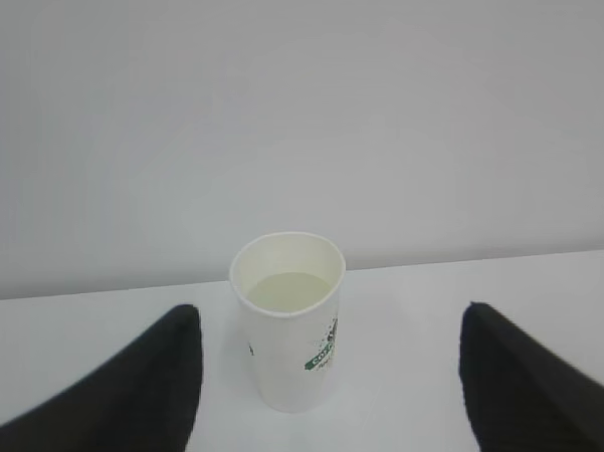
how far ahead along the gripper direction is the paper cup at (x=289, y=323)
A. 26.4cm
B. 15.8cm
C. 9.5cm
D. 5.7cm
B
Is the paper cup at (x=289, y=323) left or right of the gripper, and by how much?
A. 2.3cm to the right
B. 2.3cm to the left
B
